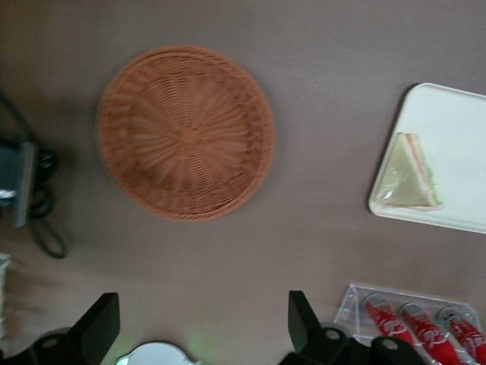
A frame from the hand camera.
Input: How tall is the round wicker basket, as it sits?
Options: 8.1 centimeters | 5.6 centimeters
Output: 5.6 centimeters
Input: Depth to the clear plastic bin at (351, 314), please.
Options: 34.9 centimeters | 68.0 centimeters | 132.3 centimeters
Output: 68.0 centimeters
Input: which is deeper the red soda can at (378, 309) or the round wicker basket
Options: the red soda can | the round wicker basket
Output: the red soda can
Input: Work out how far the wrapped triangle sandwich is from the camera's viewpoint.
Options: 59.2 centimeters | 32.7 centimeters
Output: 59.2 centimeters
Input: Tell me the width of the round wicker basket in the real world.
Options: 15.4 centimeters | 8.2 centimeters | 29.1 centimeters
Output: 29.1 centimeters
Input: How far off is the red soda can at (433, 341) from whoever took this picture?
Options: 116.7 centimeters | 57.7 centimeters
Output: 57.7 centimeters
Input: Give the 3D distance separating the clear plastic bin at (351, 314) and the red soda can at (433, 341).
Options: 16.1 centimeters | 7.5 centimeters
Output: 16.1 centimeters
